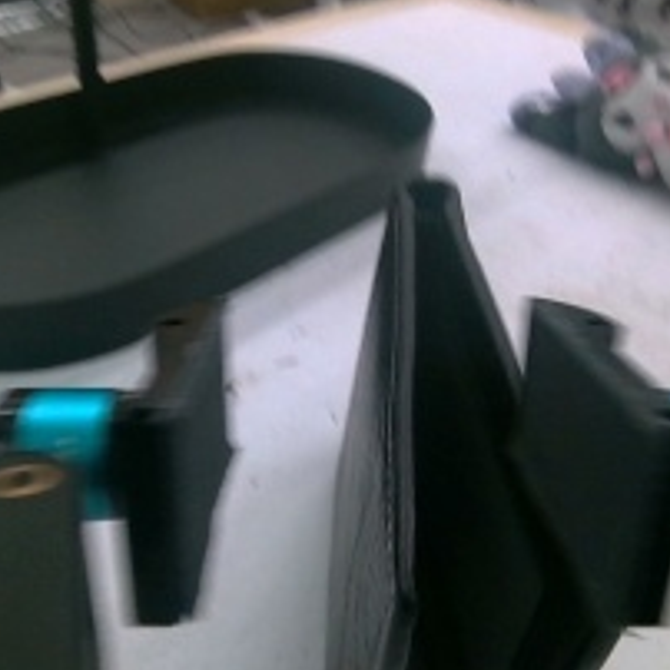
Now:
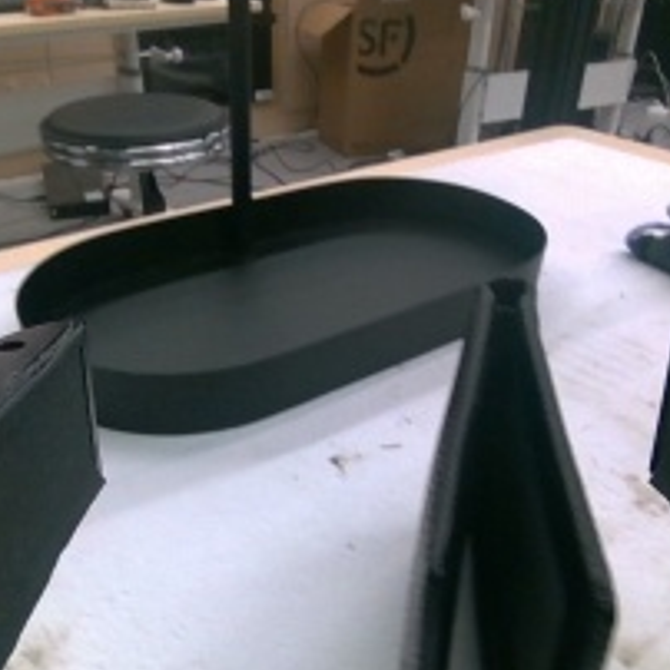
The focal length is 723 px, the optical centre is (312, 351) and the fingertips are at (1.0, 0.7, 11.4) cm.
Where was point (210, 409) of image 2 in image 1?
[75, 337]
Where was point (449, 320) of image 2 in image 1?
[336, 210]
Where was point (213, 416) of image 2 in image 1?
[80, 344]
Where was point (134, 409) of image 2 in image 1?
out of view
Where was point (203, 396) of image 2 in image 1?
[68, 323]
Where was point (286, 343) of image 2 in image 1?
[162, 253]
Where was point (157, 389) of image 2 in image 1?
[12, 321]
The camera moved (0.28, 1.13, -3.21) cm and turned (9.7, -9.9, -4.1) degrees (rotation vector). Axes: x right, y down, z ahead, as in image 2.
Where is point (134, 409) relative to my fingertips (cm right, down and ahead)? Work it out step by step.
Same point in image 1: out of view, so can't triangulate
Depth by eye ~ 28.7 cm
Right of the camera = (x - centre x) * depth / focal length = (134 - 312) * 28.7 / 723 = -7.1 cm
Down from the camera = (y - centre y) * depth / focal length = (409 - 351) * 28.7 / 723 = 2.3 cm
From the fingertips = (right, down, depth) - fingertips = (-7.1, 2.3, 28.7) - (1.0, 0.7, 11.4) = (-8.1, 1.6, 17.3) cm
Between the fingers? no
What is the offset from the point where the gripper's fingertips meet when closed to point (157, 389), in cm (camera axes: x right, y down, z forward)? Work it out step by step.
Same point in image 1: (12, 321)
Lens distortion: small
With the camera's turn undone = (12, 321) rotated by (-9.7, 9.9, 4.1) degrees = (147, 426)
Disparity in y = 426 - 389 = 37 px
Pixels from centre = 426 - 351 = 75 px
Depth = (focal length * move down - pixels from centre * move ahead) / disparity = (723 * 1.13 - 75 * (-3.21)) / 37 = (816.99 - (-240.75)) / 37 = 1057.74 / 37 = 28.6 cm
Right of the camera = (x - centre x) * depth / focal length = (157 - 312) * 28.6 / 723 = -6.1 cm
Down from the camera = (y - centre y) * depth / focal length = (389 - 351) * 28.6 / 723 = 1.5 cm
From the fingertips = (right, down, depth) - fingertips = (-6.1, 1.5, 28.6) - (1.0, 0.7, 11.4) = (-7.1, 0.8, 17.2) cm
Between the fingers? no
